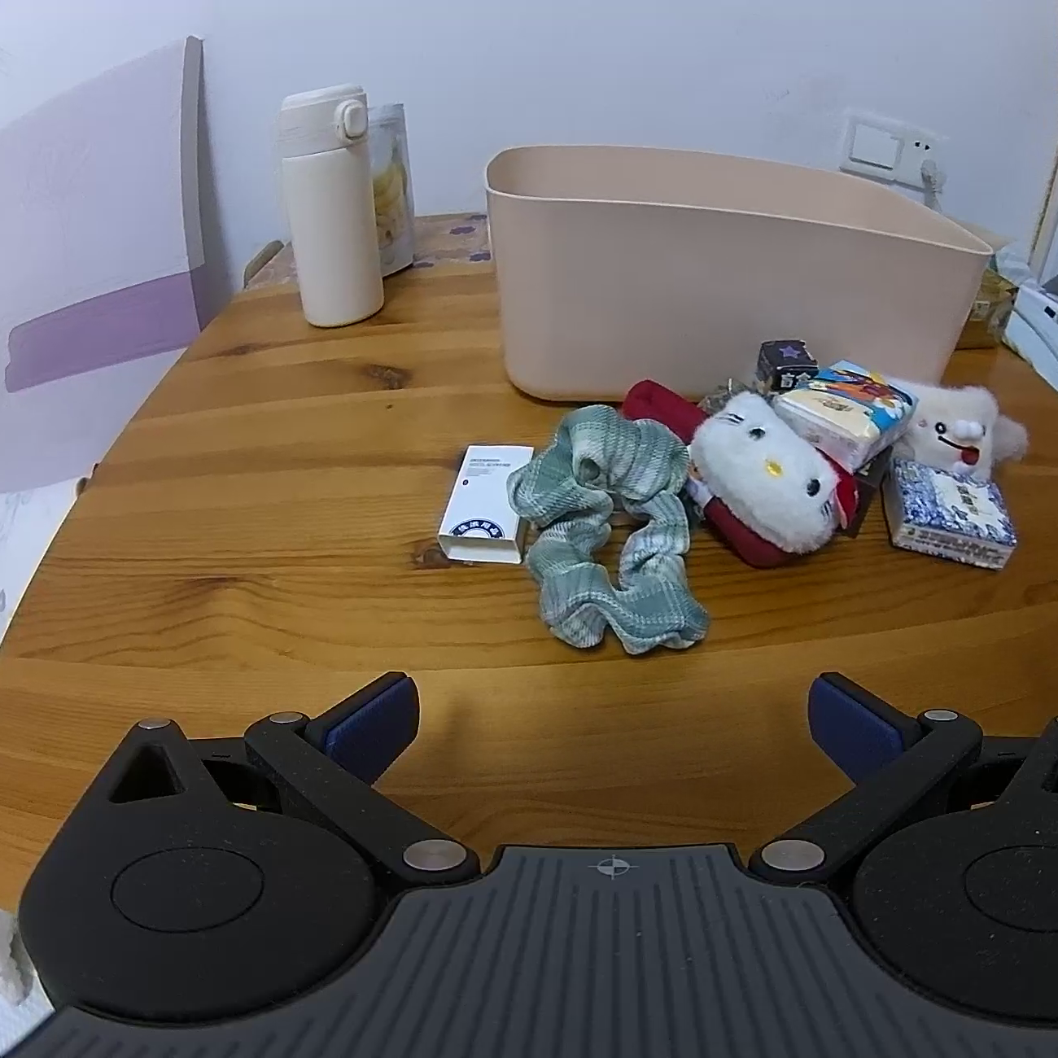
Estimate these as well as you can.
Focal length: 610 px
Would someone who claims the blue-and-white patterned box at [949, 516] lies left of the image centre be mistaken?
Yes.
Would turning the camera to the right make the fluffy white plush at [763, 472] drift toward the edge of the frame?
No.
To centre the fluffy white plush in the photo, should the fluffy white plush be slid left or right, as seen from the camera?
Left.
